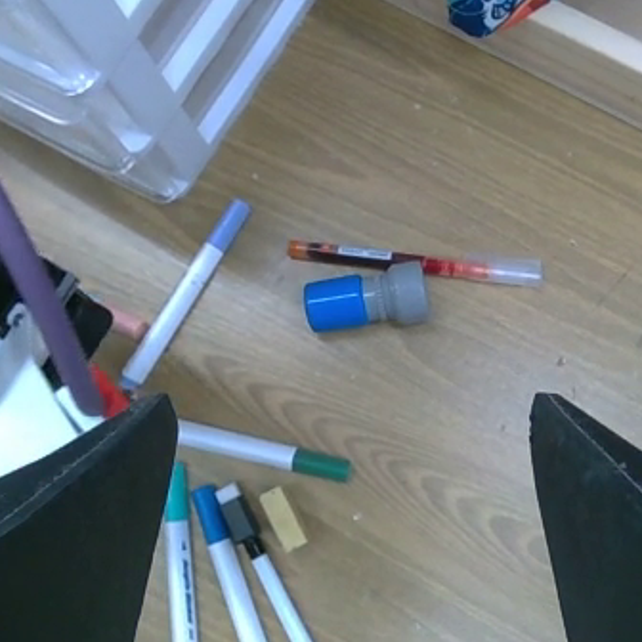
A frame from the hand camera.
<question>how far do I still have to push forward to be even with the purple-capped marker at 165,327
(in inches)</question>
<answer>7.2 inches.</answer>
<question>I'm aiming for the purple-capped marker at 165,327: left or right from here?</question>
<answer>Left.</answer>
